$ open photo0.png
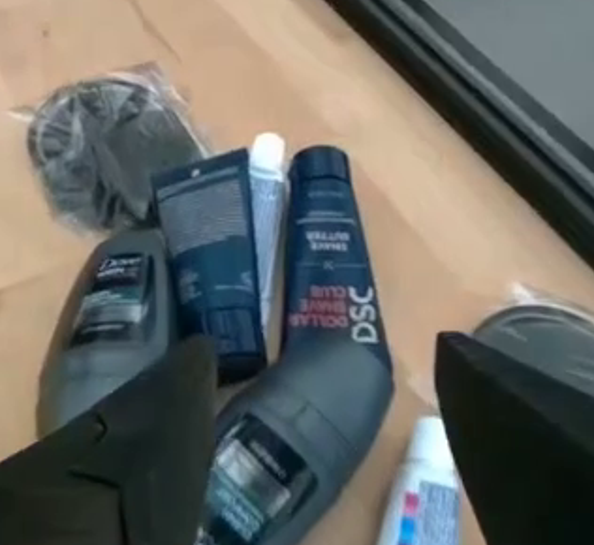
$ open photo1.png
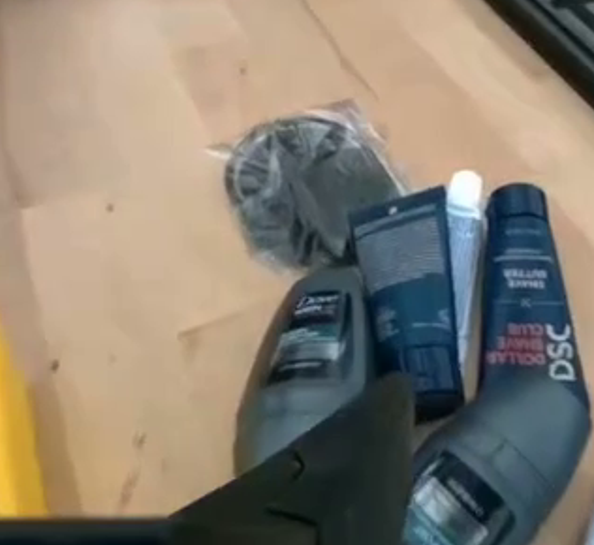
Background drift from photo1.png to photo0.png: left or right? Left.
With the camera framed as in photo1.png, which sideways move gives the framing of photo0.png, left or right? Right.
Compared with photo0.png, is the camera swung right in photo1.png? No.
